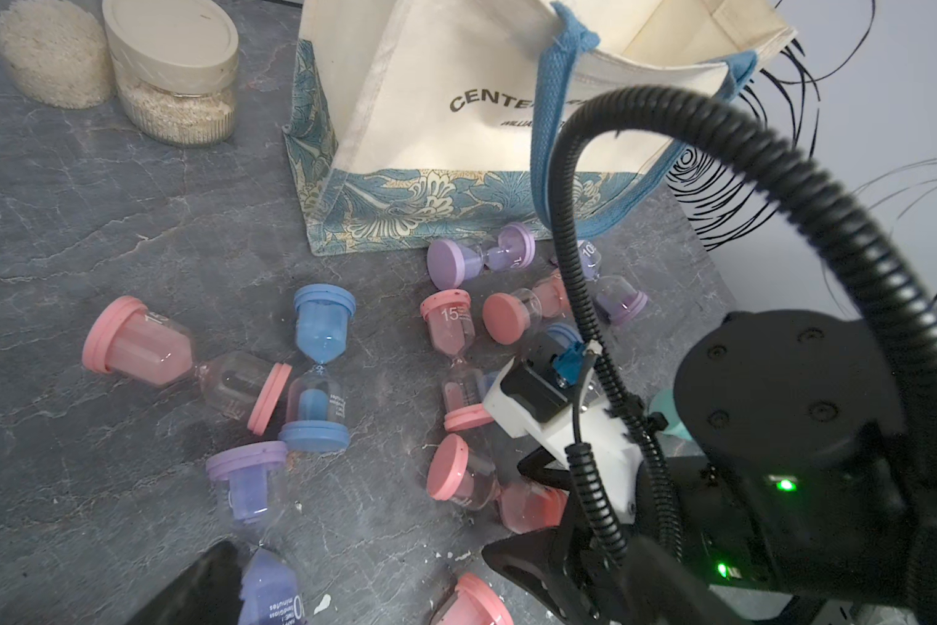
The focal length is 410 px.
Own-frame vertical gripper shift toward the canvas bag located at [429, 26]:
up
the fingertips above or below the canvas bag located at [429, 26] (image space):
below
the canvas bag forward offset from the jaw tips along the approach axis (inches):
7
